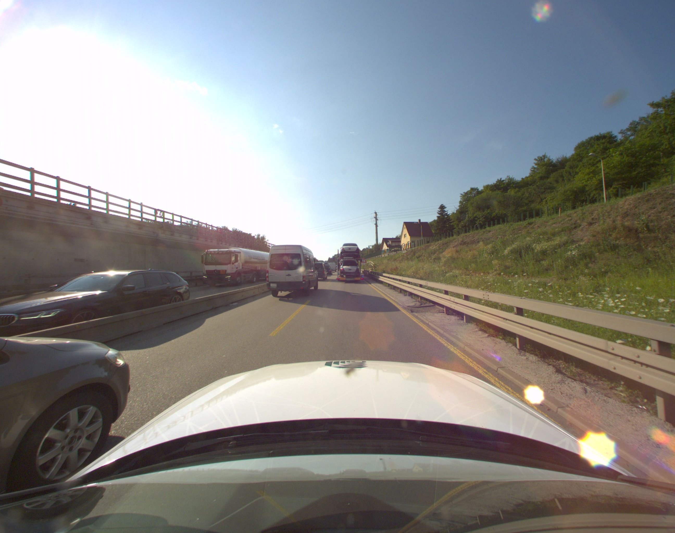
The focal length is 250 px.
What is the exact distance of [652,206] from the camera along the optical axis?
13.6 m

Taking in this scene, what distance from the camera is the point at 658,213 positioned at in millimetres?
13143

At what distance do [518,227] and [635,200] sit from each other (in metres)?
9.16

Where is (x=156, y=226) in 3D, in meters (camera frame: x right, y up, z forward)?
(-15.17, 3.06, 20.58)

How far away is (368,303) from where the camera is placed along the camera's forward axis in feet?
33.8

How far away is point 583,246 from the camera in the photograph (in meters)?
14.6

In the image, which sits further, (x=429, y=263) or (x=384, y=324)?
(x=429, y=263)

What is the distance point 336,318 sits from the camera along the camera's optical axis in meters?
7.44

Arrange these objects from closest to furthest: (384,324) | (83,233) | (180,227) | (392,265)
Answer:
(384,324) → (83,233) → (180,227) → (392,265)

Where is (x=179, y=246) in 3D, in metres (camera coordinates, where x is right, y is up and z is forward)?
(-15.67, 1.79, 24.27)

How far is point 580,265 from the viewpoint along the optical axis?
13300 millimetres

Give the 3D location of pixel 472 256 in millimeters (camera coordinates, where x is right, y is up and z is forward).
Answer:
(11813, 786, 22865)

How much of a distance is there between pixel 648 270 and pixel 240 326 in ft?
49.9

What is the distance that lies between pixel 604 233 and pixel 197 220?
106 ft

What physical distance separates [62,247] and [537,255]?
29.3 m

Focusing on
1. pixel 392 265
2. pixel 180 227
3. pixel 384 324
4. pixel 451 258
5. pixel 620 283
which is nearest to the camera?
pixel 384 324

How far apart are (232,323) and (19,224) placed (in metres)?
14.1

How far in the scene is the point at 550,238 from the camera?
18048mm

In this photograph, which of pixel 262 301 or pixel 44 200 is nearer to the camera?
pixel 262 301

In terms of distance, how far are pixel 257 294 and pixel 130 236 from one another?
1206 cm

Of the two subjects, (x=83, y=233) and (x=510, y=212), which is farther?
(x=510, y=212)

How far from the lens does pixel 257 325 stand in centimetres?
671

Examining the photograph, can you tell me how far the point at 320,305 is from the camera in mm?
10094
